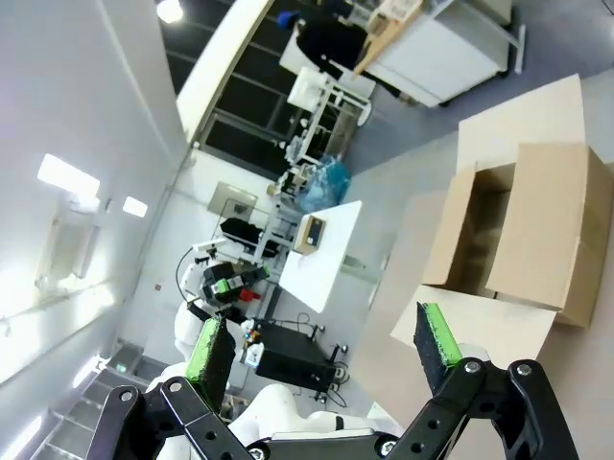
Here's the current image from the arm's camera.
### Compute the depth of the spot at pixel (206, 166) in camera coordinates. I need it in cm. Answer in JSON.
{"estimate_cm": 505.2}

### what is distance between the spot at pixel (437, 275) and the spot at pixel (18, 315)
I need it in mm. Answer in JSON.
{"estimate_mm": 2474}

